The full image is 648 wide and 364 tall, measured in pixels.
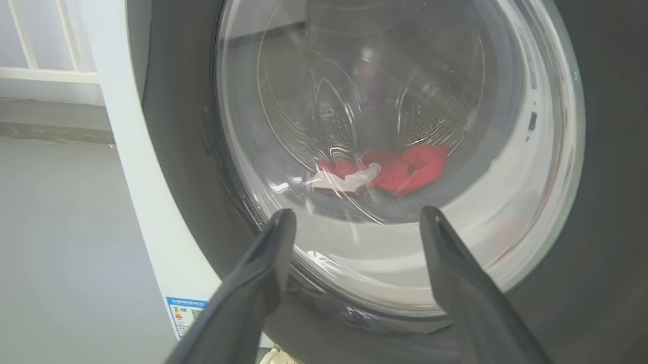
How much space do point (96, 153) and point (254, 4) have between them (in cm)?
116.3

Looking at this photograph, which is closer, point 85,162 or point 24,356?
point 24,356

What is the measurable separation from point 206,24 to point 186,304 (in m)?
0.43

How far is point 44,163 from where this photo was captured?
114.9 cm

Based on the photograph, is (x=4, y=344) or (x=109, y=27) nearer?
(x=109, y=27)

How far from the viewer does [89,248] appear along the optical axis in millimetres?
826

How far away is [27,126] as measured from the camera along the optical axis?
47.77 inches

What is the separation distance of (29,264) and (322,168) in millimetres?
772

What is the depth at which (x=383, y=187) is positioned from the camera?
0.45 meters

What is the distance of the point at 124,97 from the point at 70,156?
107.5cm

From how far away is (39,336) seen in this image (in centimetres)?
62.3

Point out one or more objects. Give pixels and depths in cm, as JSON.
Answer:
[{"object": "washing machine", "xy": [138, 185], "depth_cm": 43.2}]

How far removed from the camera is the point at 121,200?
0.98m

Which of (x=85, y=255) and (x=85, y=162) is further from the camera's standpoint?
(x=85, y=162)

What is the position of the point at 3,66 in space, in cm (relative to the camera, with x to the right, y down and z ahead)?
(-110.5, -39.9, 112.5)

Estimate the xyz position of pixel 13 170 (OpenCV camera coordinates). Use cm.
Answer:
(-102.8, -3.9, 110.9)

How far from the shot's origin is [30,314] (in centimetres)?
66.3

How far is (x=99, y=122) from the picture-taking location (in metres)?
1.24
